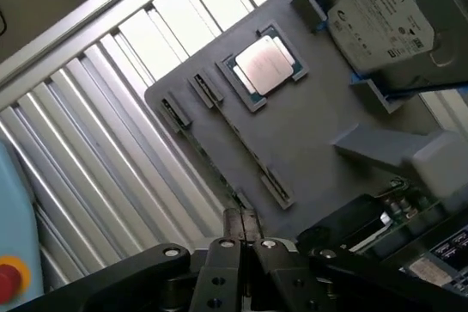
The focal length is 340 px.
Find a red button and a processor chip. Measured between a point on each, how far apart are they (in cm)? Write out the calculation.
Red button: at (0, 284), depth ≈ 27.5 cm
Processor chip: at (263, 66), depth ≈ 29.9 cm
Difference in the image plane ≈ 28.5 cm
Depth difference = 29.9 − 27.5 = 2.4 cm
Distance = √(difference in the image plane² + depth difference²) = √(28.5² + 2.4²) = 28.6 cm
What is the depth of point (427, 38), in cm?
19.8
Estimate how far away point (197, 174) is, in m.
0.325
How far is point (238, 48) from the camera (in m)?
0.313
